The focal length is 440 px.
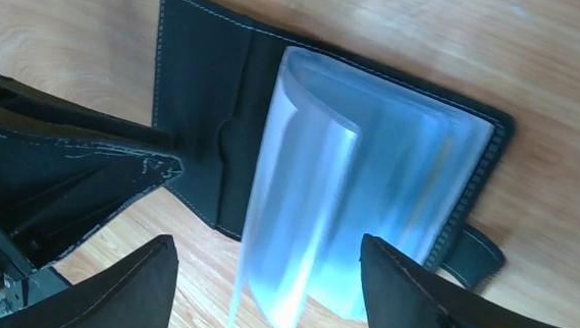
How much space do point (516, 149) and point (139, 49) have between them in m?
0.18

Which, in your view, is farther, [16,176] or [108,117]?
[108,117]

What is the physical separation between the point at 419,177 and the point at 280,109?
0.180 feet

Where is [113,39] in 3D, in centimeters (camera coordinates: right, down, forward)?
(-9.3, -6.6, 22.9)

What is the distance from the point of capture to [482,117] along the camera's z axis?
14.2 cm

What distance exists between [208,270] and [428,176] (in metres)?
0.14

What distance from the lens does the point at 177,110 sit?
213 millimetres

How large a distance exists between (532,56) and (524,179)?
0.04m

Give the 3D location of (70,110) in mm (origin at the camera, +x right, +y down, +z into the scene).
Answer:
(-94, -23, 185)

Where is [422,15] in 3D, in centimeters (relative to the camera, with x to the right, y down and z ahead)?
(4.3, -4.8, 14.7)

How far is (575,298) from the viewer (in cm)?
14.8

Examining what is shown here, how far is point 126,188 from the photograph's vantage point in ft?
0.65

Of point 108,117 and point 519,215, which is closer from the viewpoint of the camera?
point 519,215

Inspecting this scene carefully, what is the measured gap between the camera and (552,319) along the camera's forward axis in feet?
0.50

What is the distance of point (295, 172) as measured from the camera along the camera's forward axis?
0.525 feet

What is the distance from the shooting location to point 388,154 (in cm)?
15.7

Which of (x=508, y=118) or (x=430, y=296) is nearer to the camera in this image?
(x=430, y=296)

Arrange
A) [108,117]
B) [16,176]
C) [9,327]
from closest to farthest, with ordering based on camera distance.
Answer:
1. [9,327]
2. [16,176]
3. [108,117]

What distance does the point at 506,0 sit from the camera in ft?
0.44

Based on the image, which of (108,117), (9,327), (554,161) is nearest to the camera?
(9,327)

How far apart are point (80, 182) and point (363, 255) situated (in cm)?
12.0

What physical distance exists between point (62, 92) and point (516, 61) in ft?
0.82

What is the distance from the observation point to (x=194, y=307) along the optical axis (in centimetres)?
26.7
